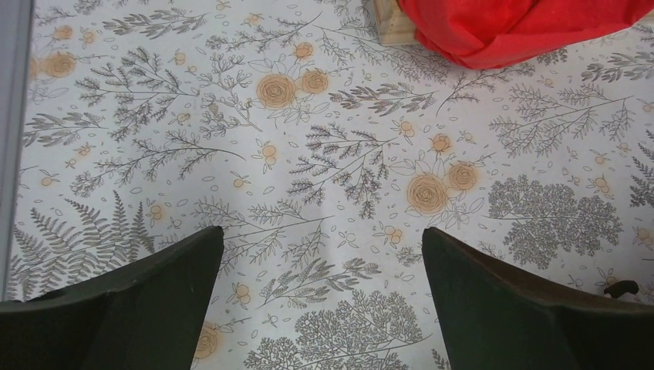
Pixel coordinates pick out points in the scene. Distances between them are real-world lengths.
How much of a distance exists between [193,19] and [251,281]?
0.28m

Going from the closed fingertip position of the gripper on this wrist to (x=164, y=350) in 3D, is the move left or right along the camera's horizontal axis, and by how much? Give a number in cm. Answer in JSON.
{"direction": "left", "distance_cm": 4.5}

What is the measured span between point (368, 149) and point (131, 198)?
0.23m

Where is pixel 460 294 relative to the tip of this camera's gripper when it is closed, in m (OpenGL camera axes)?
(0.045, -0.014, 0.043)

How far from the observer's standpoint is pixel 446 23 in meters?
0.28

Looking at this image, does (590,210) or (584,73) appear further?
(584,73)

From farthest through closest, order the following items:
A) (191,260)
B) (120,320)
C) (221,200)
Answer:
(221,200), (191,260), (120,320)

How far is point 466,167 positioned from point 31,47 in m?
0.46

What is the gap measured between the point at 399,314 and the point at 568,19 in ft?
1.00

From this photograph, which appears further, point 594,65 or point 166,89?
point 594,65

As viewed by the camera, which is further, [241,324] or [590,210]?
[590,210]

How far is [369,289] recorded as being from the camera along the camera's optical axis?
293 mm

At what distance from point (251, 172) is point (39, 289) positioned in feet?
0.67

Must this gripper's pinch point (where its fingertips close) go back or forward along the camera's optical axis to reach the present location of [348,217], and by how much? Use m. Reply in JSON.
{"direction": "forward", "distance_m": 0.159}

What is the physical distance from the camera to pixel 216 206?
0.31 metres

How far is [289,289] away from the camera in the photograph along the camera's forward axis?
0.952 ft

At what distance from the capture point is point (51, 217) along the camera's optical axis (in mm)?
297

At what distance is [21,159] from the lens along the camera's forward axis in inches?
12.16

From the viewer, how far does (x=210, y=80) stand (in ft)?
1.11

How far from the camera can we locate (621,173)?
33.2cm

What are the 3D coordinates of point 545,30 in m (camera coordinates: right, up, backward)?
(0.198, 0.144, -0.299)

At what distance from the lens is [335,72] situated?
0.35 meters

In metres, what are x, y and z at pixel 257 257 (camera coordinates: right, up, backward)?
(-0.063, -0.063, -0.296)

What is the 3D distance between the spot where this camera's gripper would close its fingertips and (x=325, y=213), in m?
0.16

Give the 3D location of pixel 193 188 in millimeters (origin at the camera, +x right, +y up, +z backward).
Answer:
(-126, -1, -309)

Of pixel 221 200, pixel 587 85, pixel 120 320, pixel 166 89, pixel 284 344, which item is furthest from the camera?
pixel 587 85

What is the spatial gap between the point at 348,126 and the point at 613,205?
272 mm
